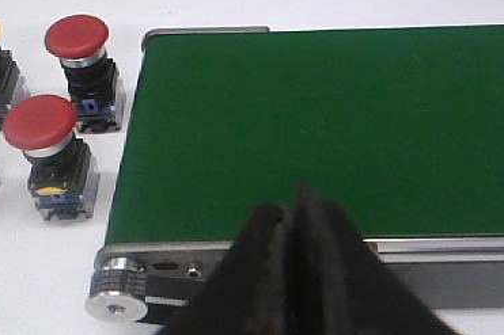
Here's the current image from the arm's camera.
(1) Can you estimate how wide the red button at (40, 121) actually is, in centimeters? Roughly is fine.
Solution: 4 cm
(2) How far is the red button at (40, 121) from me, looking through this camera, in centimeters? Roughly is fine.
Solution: 36 cm
